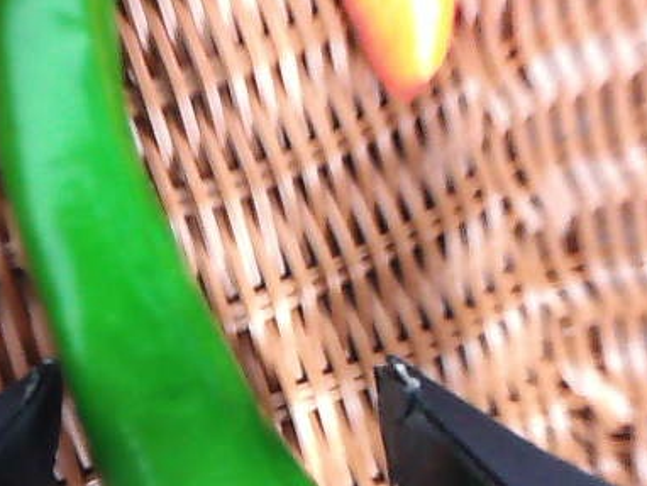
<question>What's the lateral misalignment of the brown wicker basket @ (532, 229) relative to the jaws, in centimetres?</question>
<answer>Right by 6.2 cm.</answer>
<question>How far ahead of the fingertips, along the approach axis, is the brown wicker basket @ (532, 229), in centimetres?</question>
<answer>3.0 cm.</answer>
